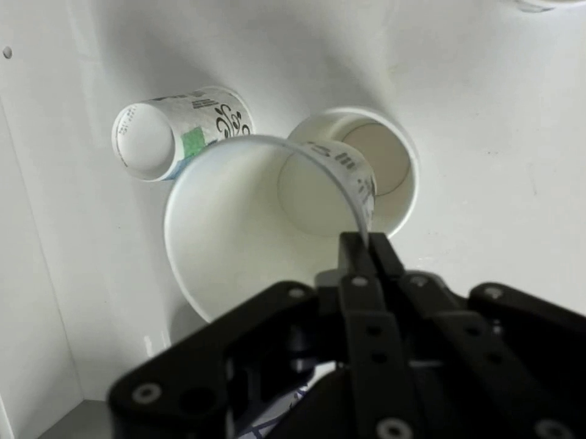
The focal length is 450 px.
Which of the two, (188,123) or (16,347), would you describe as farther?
(16,347)

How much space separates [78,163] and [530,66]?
0.456 meters

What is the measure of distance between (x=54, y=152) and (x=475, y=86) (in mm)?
448

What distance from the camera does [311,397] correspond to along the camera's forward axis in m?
0.087

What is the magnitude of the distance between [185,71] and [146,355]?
13.35 inches

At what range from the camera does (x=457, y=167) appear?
1.241 feet

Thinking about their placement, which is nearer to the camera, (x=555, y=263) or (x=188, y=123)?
(x=188, y=123)

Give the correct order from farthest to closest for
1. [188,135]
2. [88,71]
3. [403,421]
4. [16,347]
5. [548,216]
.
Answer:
[16,347] > [88,71] > [548,216] > [188,135] > [403,421]

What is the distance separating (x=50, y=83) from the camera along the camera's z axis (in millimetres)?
489

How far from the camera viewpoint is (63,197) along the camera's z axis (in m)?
0.525

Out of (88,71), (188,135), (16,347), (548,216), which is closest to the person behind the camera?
(188,135)

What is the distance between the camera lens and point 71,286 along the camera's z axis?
1.828 feet

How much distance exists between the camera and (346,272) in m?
0.145

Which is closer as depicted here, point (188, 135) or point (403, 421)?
point (403, 421)

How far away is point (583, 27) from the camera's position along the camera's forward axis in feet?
1.079

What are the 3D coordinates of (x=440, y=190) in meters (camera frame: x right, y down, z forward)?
(0.126, -0.025, 0.387)

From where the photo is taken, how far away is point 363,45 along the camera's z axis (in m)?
0.378

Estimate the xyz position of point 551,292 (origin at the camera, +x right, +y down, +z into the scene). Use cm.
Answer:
(21.5, 6.1, 37.9)

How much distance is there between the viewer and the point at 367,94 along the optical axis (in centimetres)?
38.6

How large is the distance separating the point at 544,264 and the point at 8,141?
1.900 ft

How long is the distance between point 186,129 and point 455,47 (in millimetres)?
220

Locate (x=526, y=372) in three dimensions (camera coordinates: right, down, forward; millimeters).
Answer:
(44, 29, 85)

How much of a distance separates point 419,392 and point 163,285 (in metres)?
0.459
